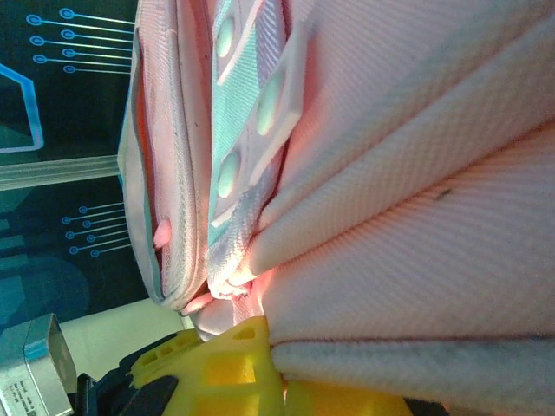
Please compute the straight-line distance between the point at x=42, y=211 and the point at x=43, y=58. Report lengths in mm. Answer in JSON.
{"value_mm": 369}

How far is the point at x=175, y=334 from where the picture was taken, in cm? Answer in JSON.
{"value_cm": 23.1}

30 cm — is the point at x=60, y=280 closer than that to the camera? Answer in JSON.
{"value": false}

